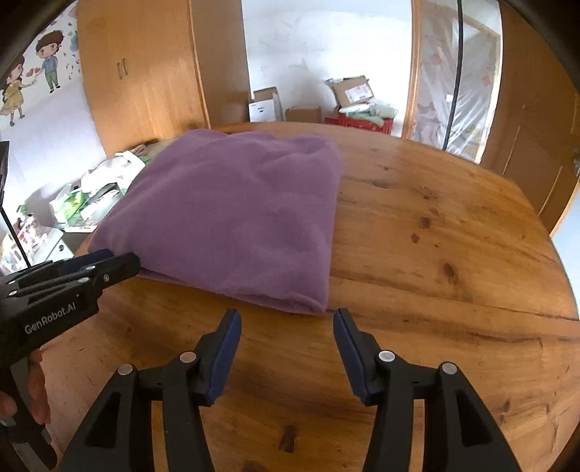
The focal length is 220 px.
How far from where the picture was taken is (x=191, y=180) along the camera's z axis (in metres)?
0.180

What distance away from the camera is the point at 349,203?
23.1 cm

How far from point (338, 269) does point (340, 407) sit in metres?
0.104

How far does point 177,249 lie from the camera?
147 mm

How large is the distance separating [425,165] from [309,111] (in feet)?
2.911

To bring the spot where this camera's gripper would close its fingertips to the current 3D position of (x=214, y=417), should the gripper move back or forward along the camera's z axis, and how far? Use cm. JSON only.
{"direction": "back", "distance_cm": 2.3}

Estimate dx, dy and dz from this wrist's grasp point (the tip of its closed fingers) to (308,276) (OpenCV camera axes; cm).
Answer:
(1.1, -2.3, 0.4)

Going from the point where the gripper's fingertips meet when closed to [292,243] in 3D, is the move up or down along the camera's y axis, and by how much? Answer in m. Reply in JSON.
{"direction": "up", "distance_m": 0.044}

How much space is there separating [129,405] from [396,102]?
1481mm

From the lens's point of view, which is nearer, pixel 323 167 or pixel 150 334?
pixel 150 334

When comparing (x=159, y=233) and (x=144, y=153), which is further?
(x=144, y=153)

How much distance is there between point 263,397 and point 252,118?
53.65 inches

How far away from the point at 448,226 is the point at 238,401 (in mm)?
259

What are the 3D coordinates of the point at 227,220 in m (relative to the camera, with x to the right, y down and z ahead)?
(-0.046, -0.025, 0.162)

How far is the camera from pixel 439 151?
1.151 ft

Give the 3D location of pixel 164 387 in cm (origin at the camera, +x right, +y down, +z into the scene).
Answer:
(-4.1, 4.4, 5.6)

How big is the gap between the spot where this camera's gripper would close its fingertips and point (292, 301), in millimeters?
9

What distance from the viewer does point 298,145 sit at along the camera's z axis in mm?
242

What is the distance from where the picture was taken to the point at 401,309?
5.83 inches

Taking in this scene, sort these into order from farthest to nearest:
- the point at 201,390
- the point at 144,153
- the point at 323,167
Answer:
1. the point at 144,153
2. the point at 323,167
3. the point at 201,390

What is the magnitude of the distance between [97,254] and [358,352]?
0.208 metres

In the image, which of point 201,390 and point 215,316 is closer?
point 201,390

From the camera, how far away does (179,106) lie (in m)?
0.725

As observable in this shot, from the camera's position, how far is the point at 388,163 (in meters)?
0.297

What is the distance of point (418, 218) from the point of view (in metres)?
0.213

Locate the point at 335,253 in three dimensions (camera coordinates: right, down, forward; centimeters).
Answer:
(4.0, -0.1, 18.6)

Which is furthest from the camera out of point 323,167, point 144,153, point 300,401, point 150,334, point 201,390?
point 144,153
